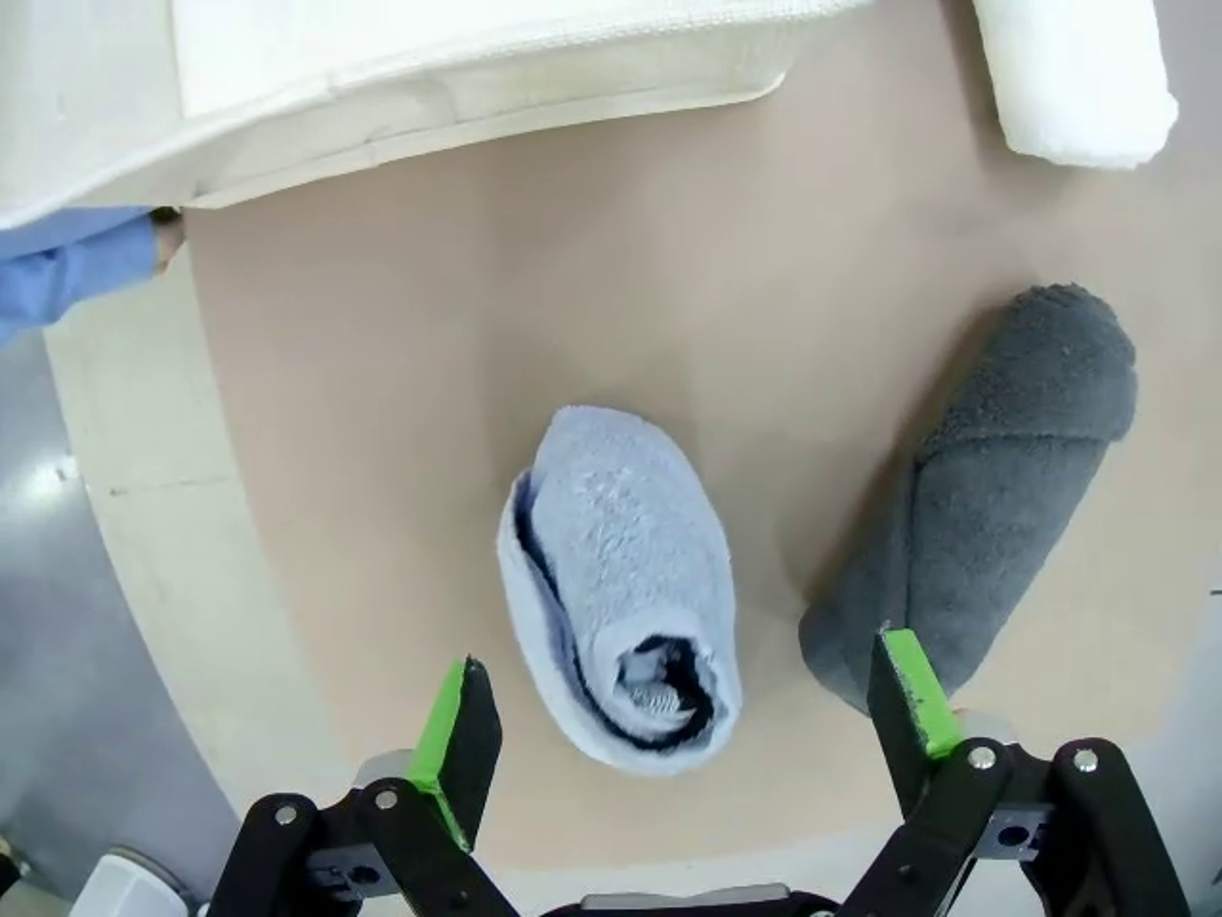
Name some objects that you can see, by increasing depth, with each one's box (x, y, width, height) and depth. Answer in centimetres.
1. white rolled towel: [976, 0, 202, 168]; 19.0 cm
2. white fabric basket: [0, 0, 867, 229]; 21.2 cm
3. dark gray rolled towel: [800, 287, 336, 426]; 25.5 cm

